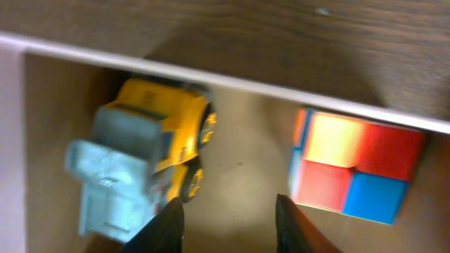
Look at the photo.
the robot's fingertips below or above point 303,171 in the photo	below
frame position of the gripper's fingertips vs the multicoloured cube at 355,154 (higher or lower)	lower
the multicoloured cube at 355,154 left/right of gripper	right
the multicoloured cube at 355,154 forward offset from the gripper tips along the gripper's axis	25 mm
